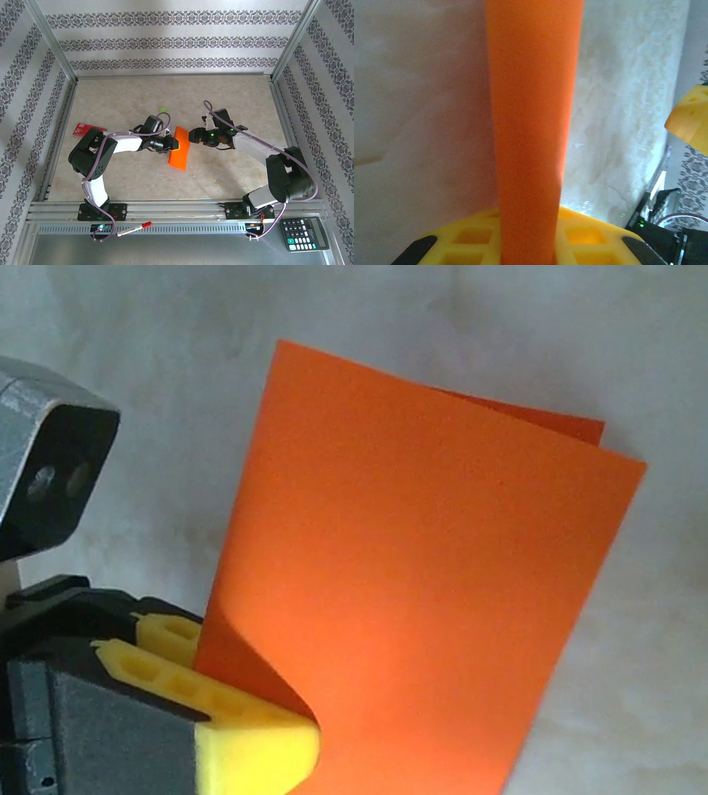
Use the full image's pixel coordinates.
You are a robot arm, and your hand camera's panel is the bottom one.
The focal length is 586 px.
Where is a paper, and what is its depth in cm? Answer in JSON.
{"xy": [429, 620], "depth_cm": 14.7}
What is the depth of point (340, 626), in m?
0.151
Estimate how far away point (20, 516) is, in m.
0.138
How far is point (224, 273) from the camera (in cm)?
22.6
